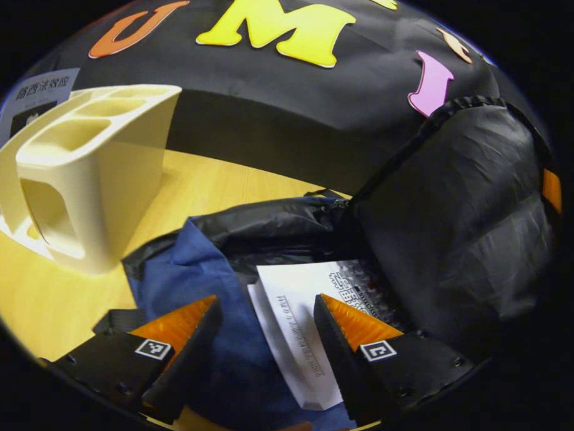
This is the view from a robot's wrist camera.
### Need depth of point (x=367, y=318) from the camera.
roughly 10.1 centimetres

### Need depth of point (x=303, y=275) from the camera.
roughly 16.1 centimetres

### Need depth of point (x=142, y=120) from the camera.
roughly 12.0 centimetres

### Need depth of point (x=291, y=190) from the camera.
roughly 45.2 centimetres

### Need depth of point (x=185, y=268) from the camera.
roughly 14.0 centimetres

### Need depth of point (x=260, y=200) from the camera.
roughly 36.2 centimetres

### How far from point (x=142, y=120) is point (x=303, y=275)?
roughly 21.4 centimetres

